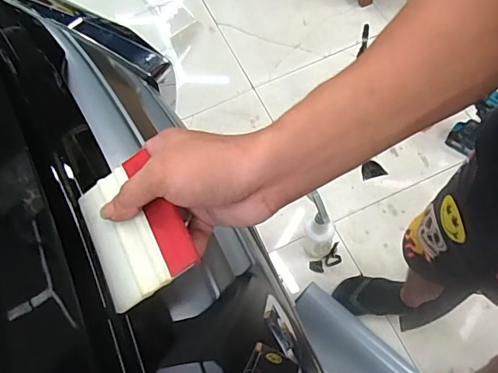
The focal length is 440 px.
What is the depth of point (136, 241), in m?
0.322
